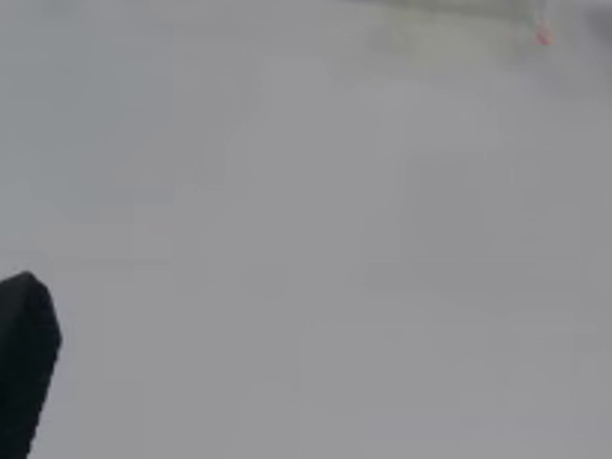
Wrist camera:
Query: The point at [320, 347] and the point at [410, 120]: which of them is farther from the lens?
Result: point at [410, 120]
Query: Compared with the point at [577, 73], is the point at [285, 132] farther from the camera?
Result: no
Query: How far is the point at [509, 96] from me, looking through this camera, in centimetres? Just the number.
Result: 46.3
